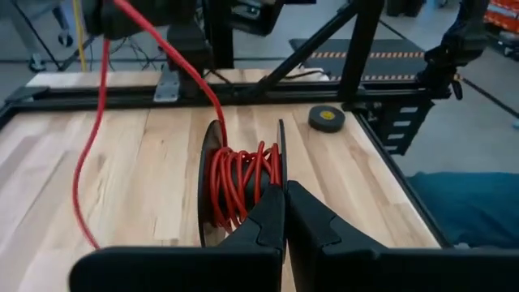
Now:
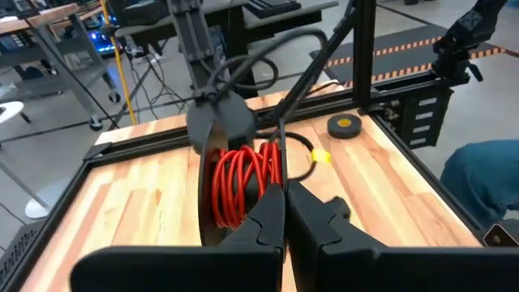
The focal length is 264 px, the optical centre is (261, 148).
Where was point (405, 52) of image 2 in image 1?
[379, 60]
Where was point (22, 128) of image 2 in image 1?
out of view
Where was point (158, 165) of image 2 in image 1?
[106, 125]
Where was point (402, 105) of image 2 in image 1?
[383, 109]
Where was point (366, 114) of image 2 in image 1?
[350, 111]
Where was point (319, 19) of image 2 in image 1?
[314, 2]
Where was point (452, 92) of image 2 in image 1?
[432, 104]
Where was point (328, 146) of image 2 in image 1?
[307, 137]
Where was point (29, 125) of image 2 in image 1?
out of view
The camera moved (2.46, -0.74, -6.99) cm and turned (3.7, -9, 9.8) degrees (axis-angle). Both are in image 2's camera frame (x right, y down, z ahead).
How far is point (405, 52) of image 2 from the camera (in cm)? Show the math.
In image 1: (379, 60)
Lens distortion: small
Without the rotation = (379, 60) rotated by (-3.7, 9, -9.8) degrees = (412, 49)
Disparity in x = 412 - 405 = 7 px, too small to triangulate
Depth by eye ≈ 251.2 cm
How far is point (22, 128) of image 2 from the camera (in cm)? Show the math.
In image 1: out of view, so can't triangulate
Depth by eye ≈ 293.7 cm
